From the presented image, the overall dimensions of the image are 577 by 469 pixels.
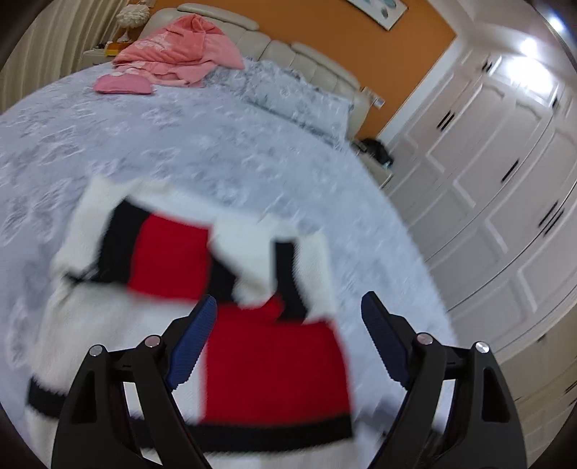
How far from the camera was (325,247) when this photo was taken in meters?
0.505

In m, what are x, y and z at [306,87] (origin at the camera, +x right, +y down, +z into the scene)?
(0.108, -0.885, 1.118)

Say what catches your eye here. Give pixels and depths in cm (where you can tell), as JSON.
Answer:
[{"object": "headboard", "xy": [273, 47], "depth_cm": 111.4}, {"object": "pink clothes", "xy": [173, 58]}, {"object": "sweater", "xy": [252, 346], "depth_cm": 26.0}, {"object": "pillow", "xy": [299, 97], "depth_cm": 107.8}, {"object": "grey patterned bedspread", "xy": [180, 144], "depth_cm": 47.8}]

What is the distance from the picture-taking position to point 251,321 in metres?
0.285

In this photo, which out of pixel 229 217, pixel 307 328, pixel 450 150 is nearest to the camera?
pixel 307 328

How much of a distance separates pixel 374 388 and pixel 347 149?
133.8cm

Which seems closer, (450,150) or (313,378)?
(313,378)

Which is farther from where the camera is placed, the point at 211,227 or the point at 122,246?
the point at 211,227

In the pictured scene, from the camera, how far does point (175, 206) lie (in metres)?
0.354

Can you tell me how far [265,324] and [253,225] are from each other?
0.192 meters

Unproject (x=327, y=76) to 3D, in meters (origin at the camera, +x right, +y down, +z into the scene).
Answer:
(0.280, -1.144, 1.281)

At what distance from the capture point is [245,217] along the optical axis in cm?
42.7

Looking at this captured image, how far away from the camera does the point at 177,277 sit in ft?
0.825

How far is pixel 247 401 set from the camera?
207 millimetres

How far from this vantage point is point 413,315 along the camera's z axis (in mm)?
518

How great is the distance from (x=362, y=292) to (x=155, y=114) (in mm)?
756

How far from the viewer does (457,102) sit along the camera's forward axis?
125.4cm

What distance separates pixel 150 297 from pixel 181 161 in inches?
13.16
